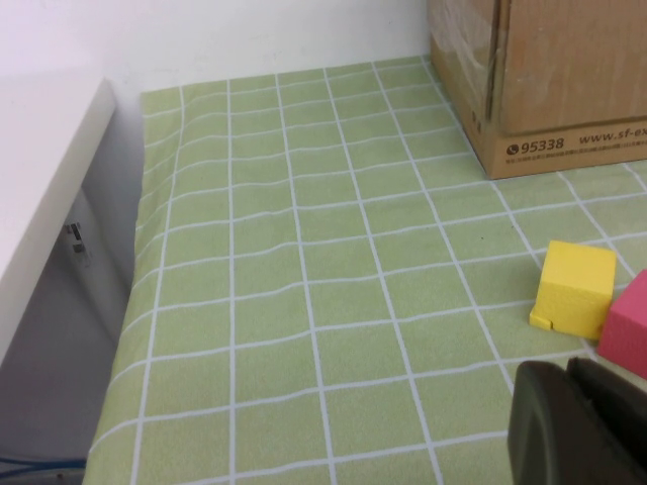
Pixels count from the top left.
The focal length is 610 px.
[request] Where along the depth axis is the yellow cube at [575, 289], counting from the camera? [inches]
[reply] 12.9 in
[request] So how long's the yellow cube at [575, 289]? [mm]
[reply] 51 mm
